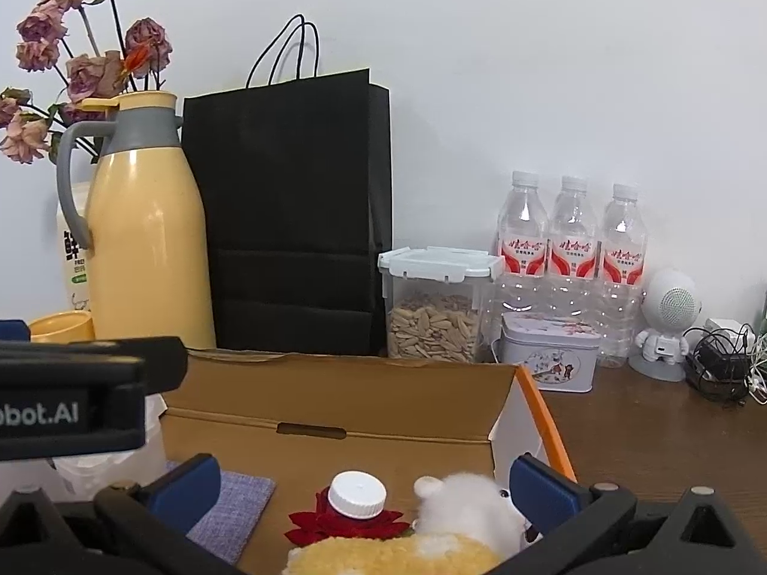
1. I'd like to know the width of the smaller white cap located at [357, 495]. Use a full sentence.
The real width of the smaller white cap located at [357, 495] is roughly 2.9 cm.
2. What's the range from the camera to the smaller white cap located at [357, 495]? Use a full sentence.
In camera coordinates, the smaller white cap located at [357, 495] has a depth of 22.3 cm.
